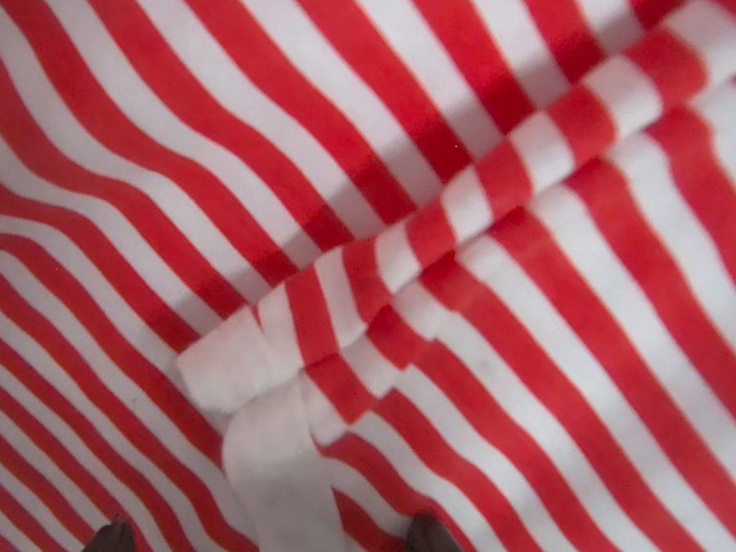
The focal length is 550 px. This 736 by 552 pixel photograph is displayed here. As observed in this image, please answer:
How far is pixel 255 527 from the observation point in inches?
3.94

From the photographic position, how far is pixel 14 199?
0.080m

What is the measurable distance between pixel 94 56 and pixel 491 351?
7.3 centimetres

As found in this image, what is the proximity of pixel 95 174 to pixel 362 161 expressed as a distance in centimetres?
4.2

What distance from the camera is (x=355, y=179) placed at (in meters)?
0.082

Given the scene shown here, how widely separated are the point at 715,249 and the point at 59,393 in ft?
0.345

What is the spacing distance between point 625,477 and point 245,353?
6.4cm

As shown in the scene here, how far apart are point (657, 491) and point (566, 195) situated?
0.050m

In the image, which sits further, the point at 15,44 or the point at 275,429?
the point at 275,429

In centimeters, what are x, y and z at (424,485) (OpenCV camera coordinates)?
(0.8, 3.3, 9.8)

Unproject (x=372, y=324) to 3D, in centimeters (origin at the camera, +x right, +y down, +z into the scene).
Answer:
(0.0, 0.7, 8.8)

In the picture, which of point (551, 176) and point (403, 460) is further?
point (403, 460)

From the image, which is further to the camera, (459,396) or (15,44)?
(459,396)

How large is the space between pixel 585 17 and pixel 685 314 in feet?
0.141

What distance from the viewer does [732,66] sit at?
0.071m

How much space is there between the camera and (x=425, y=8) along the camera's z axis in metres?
0.072

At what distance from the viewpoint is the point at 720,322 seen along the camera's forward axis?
91 millimetres

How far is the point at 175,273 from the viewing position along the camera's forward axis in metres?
0.086

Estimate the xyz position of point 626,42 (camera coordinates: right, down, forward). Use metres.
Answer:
(0.031, -0.027, 0.074)

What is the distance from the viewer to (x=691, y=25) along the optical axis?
0.229 ft

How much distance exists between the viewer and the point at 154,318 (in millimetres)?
88
